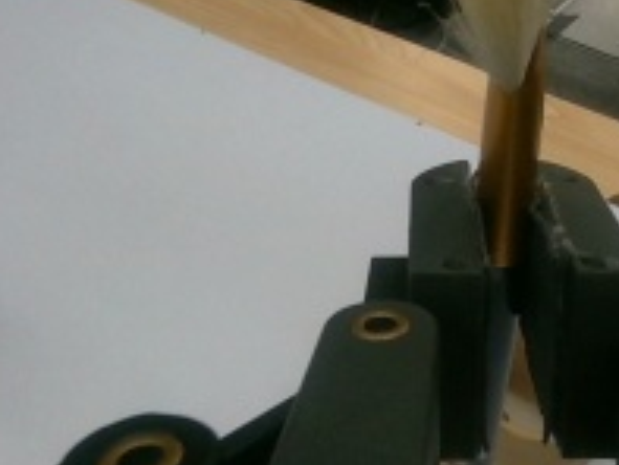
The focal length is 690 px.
The brush @ (510, 164) is at a depth of 0.095 m.
Comparing how far point (526, 252) and point (384, 375) are from the camera, the farther is point (526, 252).
Relative to the camera, point (359, 215) sits at a depth of 0.401 m.
The 3D distance between the brush @ (510, 164) and point (384, 375) comes to 0.042 m.
A straight line from point (271, 369) to point (149, 130) would be 0.209 m long.
The z-distance from the camera to point (271, 369) is 0.341 m.
